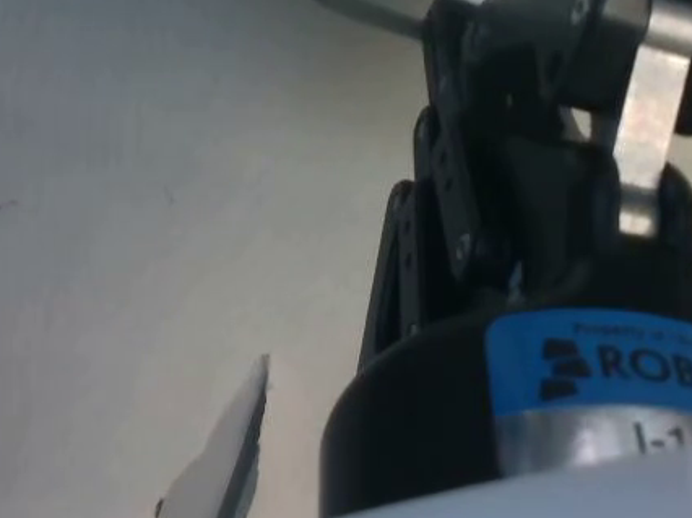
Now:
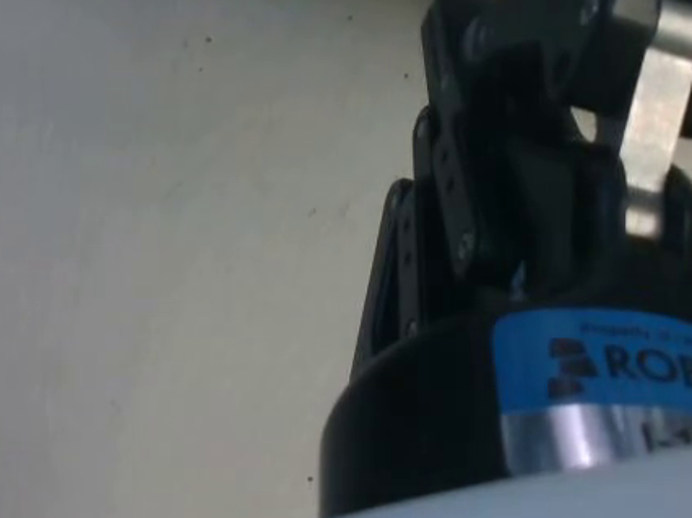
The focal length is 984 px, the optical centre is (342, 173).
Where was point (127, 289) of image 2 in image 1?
[189, 58]
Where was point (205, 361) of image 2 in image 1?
[275, 151]
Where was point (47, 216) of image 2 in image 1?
out of view
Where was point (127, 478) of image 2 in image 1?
[180, 277]
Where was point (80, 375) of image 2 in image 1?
[131, 155]
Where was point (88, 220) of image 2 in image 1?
out of view
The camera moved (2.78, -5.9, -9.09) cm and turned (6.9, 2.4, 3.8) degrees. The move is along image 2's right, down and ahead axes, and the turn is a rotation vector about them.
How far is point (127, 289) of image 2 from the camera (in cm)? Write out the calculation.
Match in image 1: (189, 58)
Lens distortion: small
Without the rotation = (189, 58) rotated by (-6.9, -2.4, -3.8) degrees = (144, 188)
Disparity in y = 188 - 289 = -101 px
Pixels from centre = 188 - 173 = 15 px
Depth = (focal length * move down - pixels from centre * move ahead) / disparity = (984 * (-5.9) - 15 * (-9.09)) / (-101) = (-5805.6 - (-136.35)) / (-101) = -5669.25 / (-101) = 56.1 cm
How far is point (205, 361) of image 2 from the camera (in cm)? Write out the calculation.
Match in image 1: (275, 151)
Lens distortion: small
Without the rotation = (275, 151) rotated by (-6.9, -2.4, -3.8) degrees = (236, 276)
Disparity in y = 276 - 361 = -85 px
Pixels from centre = 276 - 173 = 103 px
Depth = (focal length * move down - pixels from centre * move ahead) / disparity = (984 * (-5.9) - 103 * (-9.09)) / (-85) = (-5805.6 - (-936.27)) / (-85) = -4869.33 / (-85) = 57.3 cm
